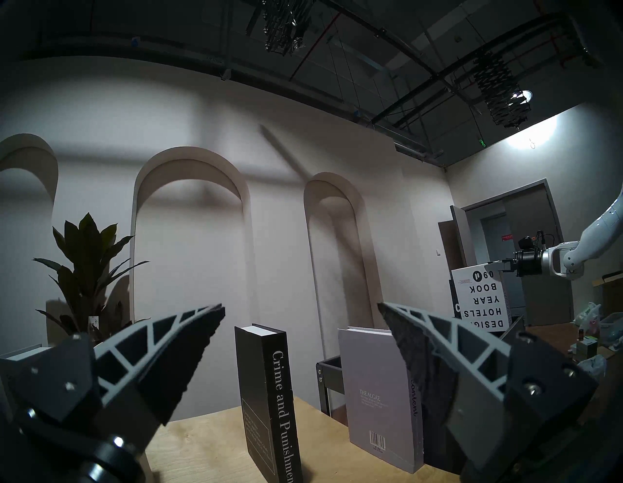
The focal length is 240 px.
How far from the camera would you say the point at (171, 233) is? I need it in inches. About 64.5 in.
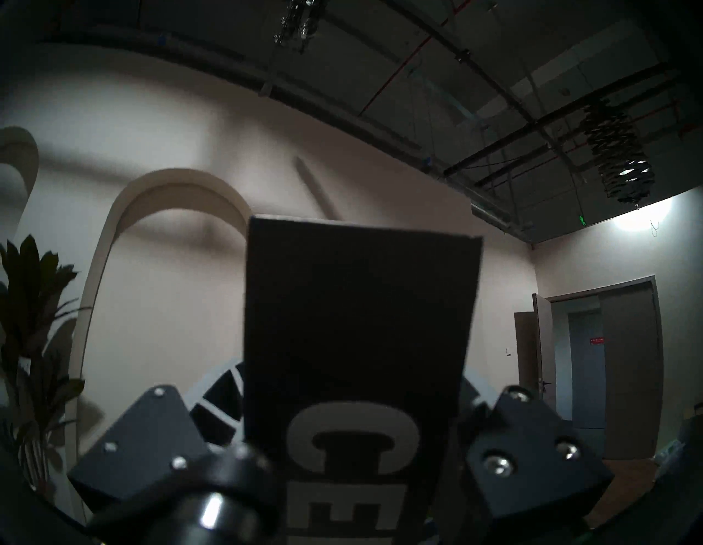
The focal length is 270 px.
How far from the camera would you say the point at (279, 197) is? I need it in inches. About 66.9 in.
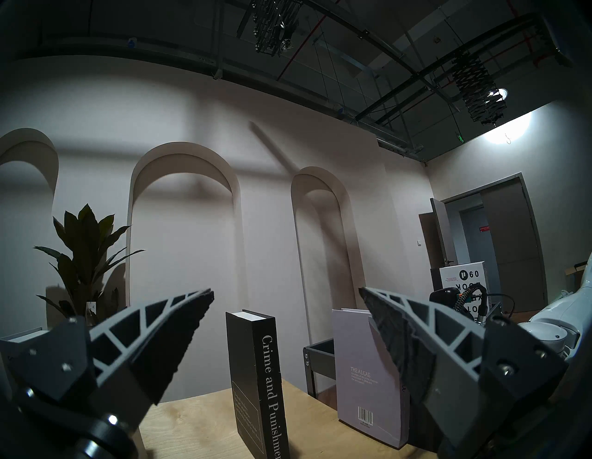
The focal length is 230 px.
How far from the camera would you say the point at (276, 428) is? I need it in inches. About 12.0 in.
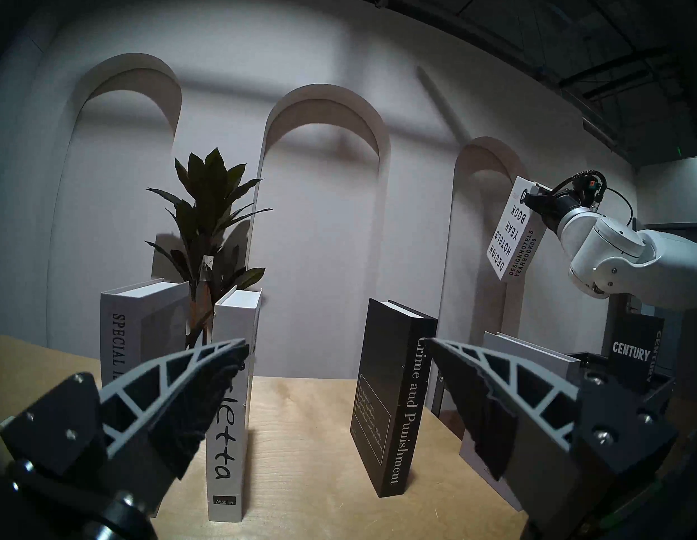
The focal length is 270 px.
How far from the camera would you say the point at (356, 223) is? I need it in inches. About 73.7 in.
